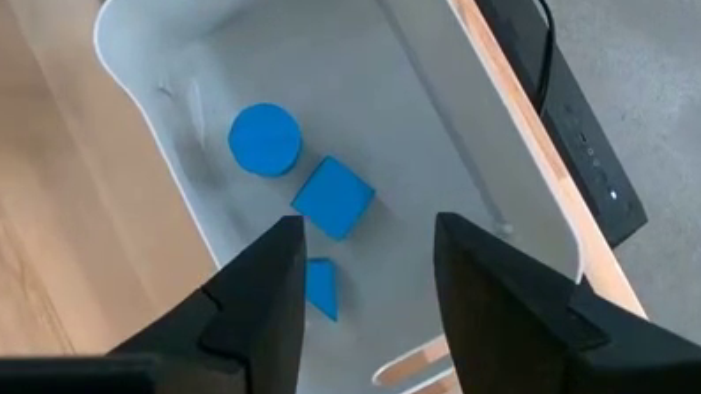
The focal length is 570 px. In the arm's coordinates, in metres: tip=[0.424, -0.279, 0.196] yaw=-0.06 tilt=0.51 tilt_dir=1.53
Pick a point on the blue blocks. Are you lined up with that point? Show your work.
Blue blocks: at (315, 184)
Where the gripper would land: (346, 229)
Error right in the picture ≈ -0.015 m
Error up in the picture ≈ 0.021 m
Picture right, in the arm's axes = (cos(yaw), sin(yaw)) = (cos(-0.06), sin(-0.06)) = (0.998, -0.060)
Picture up, in the arm's axes = (-sin(yaw), cos(yaw)) = (0.060, 0.998)
Move = error right × picture right + error up × picture up = -0.015 × (0.998, -0.060) + 0.021 × (0.060, 0.998) = (-0.014, 0.022) m
Target = tip + move = (0.424, -0.279) + (-0.014, 0.022) = (0.410, -0.257) m
Length of the move = √((-0.014)² + 0.022²) = 0.026 m
Lined up (within 0.02 m)? 0.026 ≥ 0.02, so no
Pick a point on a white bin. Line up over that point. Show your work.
White bin: at (143, 15)
Where the gripper would land: (346, 229)
Error right in the picture ≈ -0.093 m
Error up in the picture ≈ 0.095 m
Picture right, in the arm's axes = (cos(yaw), sin(yaw)) = (cos(-0.06), sin(-0.06)) = (0.998, -0.060)
Picture up, in the arm's axes = (-sin(yaw), cos(yaw)) = (0.060, 0.998)
Move = error right × picture right + error up × picture up = -0.093 × (0.998, -0.060) + 0.095 × (0.060, 0.998) = (-0.087, 0.100) m
Target = tip + move = (0.424, -0.279) + (-0.087, 0.100) = (0.337, -0.179) m
Length of the move = √((-0.087)² + 0.100²) = 0.133 m
Lined up before the move (within 0.02 m)? 0.133 ≥ 0.02, so no
